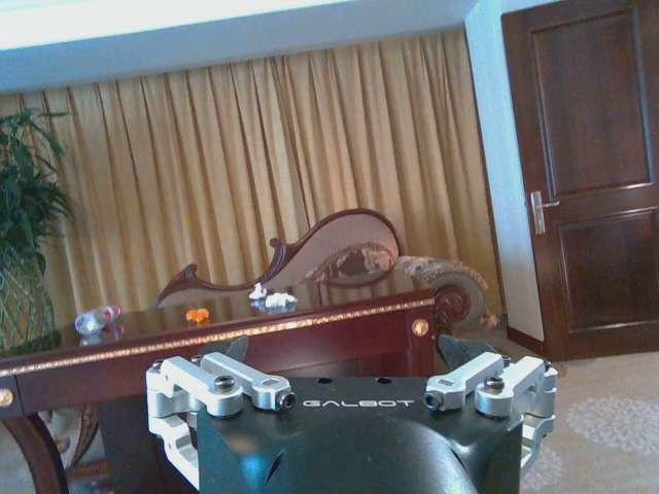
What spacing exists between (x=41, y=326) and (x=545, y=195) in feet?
10.38

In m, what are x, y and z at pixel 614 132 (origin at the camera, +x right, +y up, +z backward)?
(1.575, 0.637, -2.182)

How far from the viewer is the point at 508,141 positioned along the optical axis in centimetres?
242.5

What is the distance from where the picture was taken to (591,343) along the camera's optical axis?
89.45 inches

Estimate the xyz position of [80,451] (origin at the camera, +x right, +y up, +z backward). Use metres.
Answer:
(-1.038, -0.861, -1.694)

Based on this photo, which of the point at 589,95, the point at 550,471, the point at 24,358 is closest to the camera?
the point at 24,358

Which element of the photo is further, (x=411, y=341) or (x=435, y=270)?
(x=435, y=270)

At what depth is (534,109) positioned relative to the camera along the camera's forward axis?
2.24 meters

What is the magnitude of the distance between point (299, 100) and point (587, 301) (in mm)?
2378

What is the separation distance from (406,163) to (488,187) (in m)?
0.69

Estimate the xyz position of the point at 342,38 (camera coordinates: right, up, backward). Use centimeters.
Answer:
(12.0, 148.5, -283.2)

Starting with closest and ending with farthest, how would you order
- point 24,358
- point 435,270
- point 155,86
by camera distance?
point 24,358, point 435,270, point 155,86

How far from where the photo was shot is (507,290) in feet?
9.10

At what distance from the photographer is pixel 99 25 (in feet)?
7.36

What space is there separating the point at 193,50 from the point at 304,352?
7.868ft

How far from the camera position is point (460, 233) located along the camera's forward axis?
127.83 inches

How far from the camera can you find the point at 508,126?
7.854 feet

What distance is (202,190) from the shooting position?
308.9 centimetres

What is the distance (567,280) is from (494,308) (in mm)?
1012

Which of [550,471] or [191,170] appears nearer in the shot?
[550,471]

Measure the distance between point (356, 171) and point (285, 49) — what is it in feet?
3.40

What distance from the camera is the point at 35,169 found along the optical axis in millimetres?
2742

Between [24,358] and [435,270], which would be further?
[435,270]
